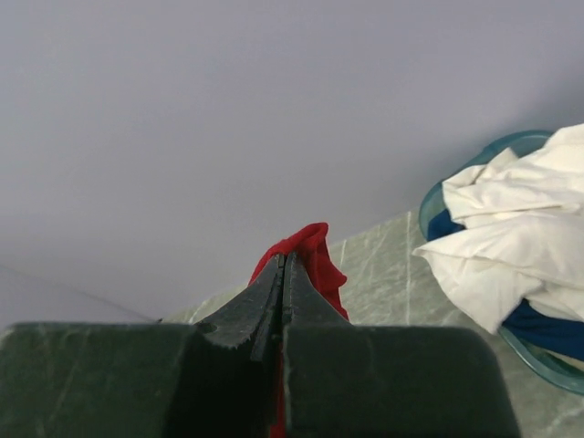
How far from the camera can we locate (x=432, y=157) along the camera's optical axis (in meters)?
0.618

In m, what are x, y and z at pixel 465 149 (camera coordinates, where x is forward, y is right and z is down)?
(0.606, 0.283, -0.116)

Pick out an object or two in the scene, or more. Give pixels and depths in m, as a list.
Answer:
- basin [432, 205]: 0.607 m

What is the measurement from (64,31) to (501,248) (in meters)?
0.605

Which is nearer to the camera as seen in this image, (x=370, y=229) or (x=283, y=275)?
(x=283, y=275)

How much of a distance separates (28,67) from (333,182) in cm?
47.9

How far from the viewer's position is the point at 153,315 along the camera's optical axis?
3.458 feet

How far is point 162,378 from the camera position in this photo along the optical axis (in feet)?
0.100

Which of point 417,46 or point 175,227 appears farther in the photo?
point 175,227

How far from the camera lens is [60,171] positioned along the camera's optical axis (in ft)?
1.992

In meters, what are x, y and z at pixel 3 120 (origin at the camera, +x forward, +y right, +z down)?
(0.528, -0.443, -0.144)

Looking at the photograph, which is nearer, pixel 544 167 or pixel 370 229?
pixel 544 167

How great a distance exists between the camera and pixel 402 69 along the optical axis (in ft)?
1.606

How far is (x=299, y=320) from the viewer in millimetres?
80

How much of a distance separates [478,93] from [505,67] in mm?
46

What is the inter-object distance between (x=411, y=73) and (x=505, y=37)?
121 mm

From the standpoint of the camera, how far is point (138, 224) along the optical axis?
72.8 cm

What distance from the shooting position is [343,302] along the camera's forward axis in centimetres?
71.2
